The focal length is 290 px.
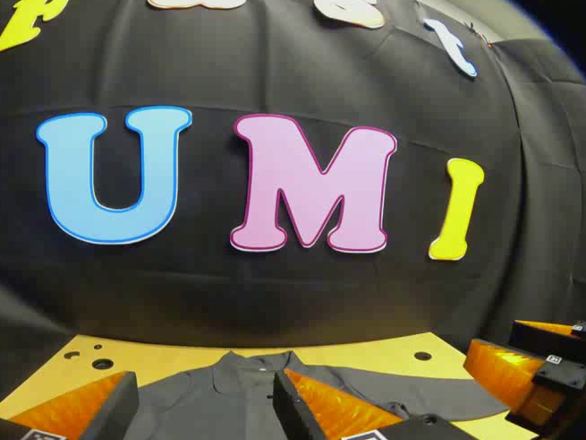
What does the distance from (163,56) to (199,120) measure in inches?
7.42

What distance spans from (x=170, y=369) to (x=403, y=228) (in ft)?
2.09

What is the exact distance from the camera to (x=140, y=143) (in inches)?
18.59

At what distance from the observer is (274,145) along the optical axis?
53.2cm

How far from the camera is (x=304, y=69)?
535 mm

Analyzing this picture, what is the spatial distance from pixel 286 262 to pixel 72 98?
23.80 inches

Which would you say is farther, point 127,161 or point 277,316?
point 277,316

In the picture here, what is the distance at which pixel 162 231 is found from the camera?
0.51 metres

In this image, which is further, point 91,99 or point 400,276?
point 400,276

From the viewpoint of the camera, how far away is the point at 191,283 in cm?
55.3

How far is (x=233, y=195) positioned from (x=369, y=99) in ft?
1.27

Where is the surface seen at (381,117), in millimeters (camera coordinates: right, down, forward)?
(212, -256, 589)

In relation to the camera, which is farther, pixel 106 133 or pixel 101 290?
pixel 101 290

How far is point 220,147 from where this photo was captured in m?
0.52

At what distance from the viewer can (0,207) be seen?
0.39 meters

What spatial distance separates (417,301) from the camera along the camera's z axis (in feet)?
2.33

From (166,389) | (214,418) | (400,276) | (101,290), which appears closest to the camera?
(214,418)

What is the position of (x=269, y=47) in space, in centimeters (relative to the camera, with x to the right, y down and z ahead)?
(-1.5, -41.8, 51.2)

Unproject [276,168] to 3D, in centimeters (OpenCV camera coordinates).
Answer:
(-2.7, -11.2, 53.9)

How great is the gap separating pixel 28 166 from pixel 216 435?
27.94 inches

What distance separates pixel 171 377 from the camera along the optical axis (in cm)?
46.8

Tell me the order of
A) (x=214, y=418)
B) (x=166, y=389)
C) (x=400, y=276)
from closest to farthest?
(x=214, y=418), (x=166, y=389), (x=400, y=276)

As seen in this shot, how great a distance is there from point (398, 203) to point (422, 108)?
27.9 centimetres
